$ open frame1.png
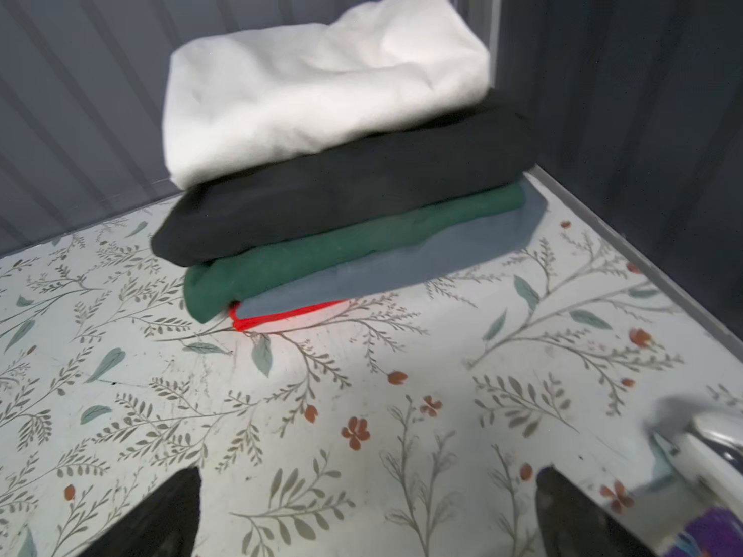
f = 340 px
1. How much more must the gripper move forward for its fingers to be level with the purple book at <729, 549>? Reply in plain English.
Still 0.9 cm.
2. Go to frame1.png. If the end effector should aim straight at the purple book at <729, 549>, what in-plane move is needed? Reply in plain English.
The offset is 13.3 cm right and 4.6 cm down.
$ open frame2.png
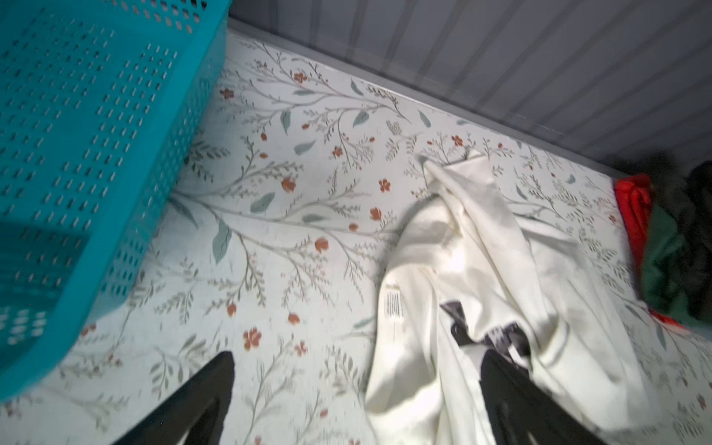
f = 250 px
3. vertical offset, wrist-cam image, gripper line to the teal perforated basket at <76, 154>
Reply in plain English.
Just 3.7 cm up.
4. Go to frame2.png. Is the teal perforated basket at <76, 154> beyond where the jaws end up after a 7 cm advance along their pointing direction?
yep
